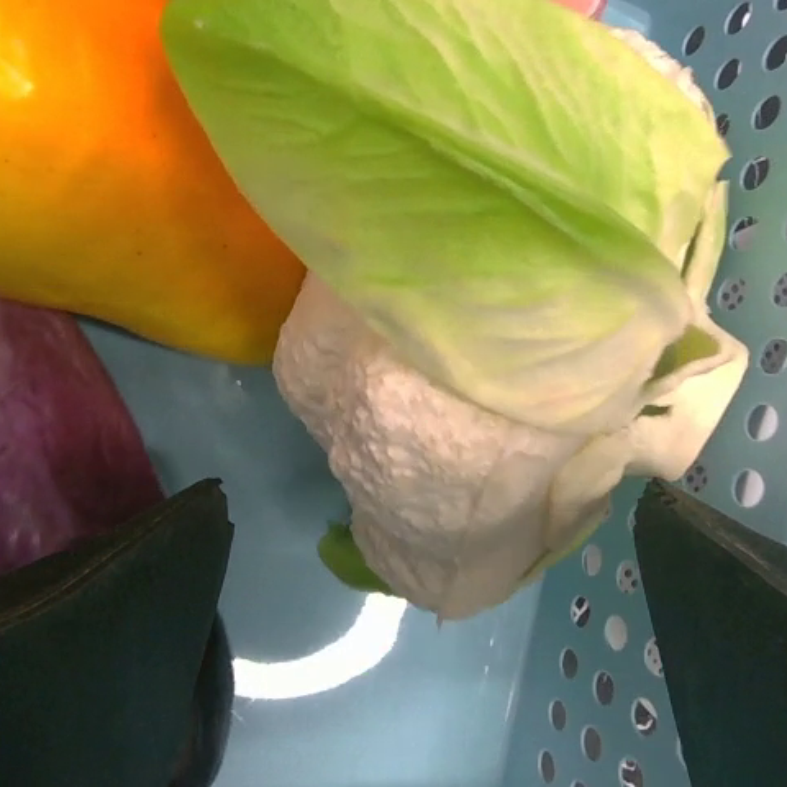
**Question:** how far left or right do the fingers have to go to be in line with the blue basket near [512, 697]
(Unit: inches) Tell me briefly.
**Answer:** Around 1.0 inches right.

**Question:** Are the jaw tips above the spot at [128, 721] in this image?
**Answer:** Yes.

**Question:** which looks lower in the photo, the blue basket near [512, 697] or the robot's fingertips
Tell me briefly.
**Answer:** The blue basket near [512, 697] is lower in the photo.

